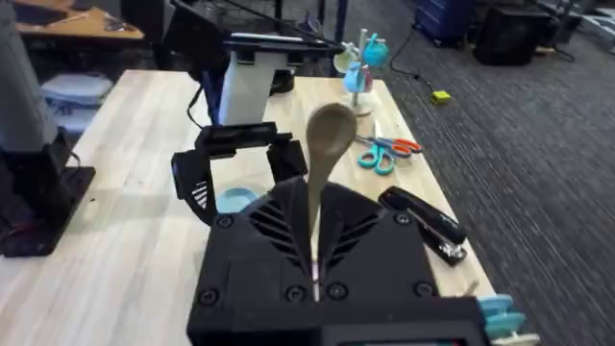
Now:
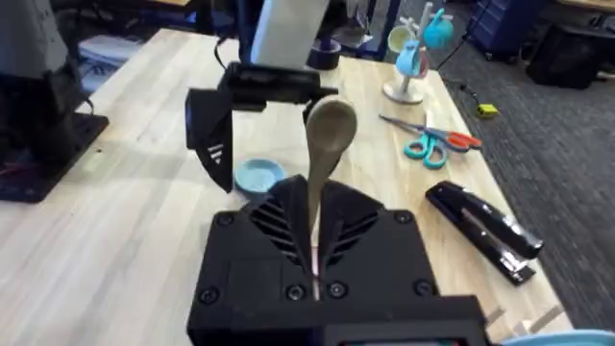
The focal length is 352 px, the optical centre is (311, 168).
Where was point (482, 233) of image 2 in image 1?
[424, 227]
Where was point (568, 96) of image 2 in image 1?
[512, 74]
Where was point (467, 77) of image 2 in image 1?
[420, 66]
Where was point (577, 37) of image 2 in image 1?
[513, 19]
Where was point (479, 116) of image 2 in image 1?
[435, 103]
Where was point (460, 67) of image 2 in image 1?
[413, 57]
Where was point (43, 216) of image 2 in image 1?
[57, 265]
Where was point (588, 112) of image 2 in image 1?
[531, 88]
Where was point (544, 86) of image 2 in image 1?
[490, 67]
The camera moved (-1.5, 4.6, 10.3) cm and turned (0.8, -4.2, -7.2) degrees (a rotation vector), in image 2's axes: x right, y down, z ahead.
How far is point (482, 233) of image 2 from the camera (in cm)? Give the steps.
Same point in image 1: (424, 227)
Lens distortion: small
Corrected for the turn = (424, 227) rotated by (-0.8, 4.2, 7.2) degrees = (445, 249)
Shift in x = 445 - 482 = -37 px
Pixels from centre = 445 - 311 = 134 px
Depth = (focal length * move right - pixels from centre * move ahead) / shift = (352 * (-1.5) - 134 * 10.3) / (-37) = (-528 - 1380.2) / (-37) = -1908.2 / (-37) = 51.6 cm
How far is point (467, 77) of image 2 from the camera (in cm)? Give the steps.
Same point in image 1: (420, 66)
Lens distortion: small
Corrected for the turn = (420, 66) rotated by (-0.8, 4.2, 7.2) degrees = (461, 85)
Shift in y = 85 - 77 = 8 px, too small to triangulate
Depth by eye ≈ 313.1 cm
